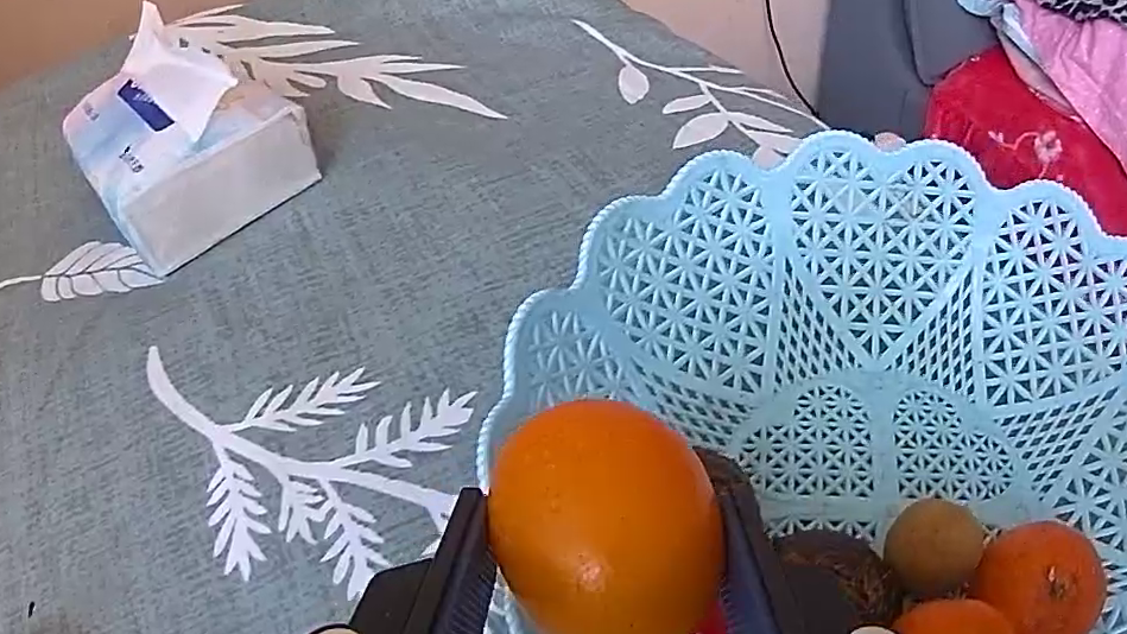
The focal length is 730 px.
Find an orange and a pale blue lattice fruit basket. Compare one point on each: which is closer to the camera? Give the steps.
Orange: pixel (601, 509), depth ~ 10.3 cm
Pale blue lattice fruit basket: pixel (885, 333), depth ~ 23.5 cm
Depths: 10.3 < 23.5
Closer to the camera: orange
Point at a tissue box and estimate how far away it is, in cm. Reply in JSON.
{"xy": [179, 192], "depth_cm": 25.9}
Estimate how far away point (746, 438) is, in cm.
22.0
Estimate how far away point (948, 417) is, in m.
0.217
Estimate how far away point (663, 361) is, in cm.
22.0
